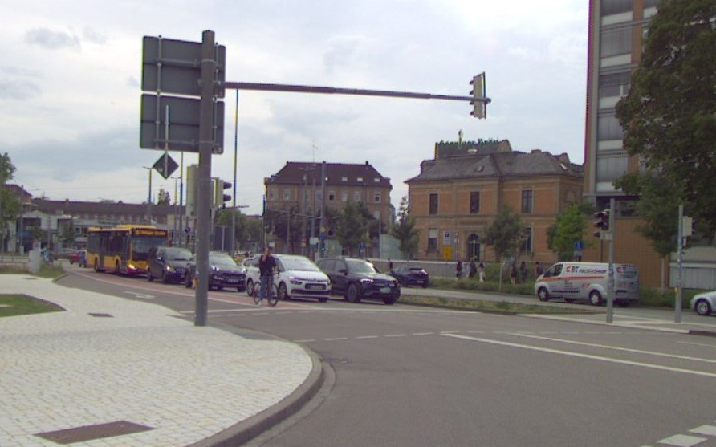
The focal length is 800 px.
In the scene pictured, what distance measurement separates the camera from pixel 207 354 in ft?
37.1

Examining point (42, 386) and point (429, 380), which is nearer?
point (42, 386)

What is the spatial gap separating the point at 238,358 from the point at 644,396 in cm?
506

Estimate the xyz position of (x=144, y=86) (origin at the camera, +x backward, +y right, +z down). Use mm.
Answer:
(-16773, -4617, -2843)

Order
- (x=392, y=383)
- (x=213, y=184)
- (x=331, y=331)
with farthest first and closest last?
(x=213, y=184)
(x=331, y=331)
(x=392, y=383)

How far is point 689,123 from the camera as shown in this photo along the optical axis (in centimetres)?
4200

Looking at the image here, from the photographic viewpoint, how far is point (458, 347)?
13.8 metres

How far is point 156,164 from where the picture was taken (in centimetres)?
1694

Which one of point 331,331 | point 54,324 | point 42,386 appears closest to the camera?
point 42,386

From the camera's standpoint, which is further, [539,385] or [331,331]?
[331,331]

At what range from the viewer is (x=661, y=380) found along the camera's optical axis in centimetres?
1061

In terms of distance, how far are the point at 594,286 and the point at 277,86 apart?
2497 centimetres

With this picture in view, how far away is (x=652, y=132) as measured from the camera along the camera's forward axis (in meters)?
47.4

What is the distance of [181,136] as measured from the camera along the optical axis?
56.2 ft

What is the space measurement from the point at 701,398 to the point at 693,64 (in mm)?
35780

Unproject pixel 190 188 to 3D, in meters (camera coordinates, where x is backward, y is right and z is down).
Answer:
(-17.13, -3.67, -0.75)

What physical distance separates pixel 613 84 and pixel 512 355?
2762 inches

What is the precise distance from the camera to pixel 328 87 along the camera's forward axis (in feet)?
61.7

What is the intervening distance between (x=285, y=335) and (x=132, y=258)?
3190 centimetres

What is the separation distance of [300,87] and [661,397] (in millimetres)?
11330

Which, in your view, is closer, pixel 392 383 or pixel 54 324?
pixel 392 383

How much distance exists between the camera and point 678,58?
142 ft

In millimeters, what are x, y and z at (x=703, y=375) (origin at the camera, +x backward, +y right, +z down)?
(-11245, 4516, 1964)
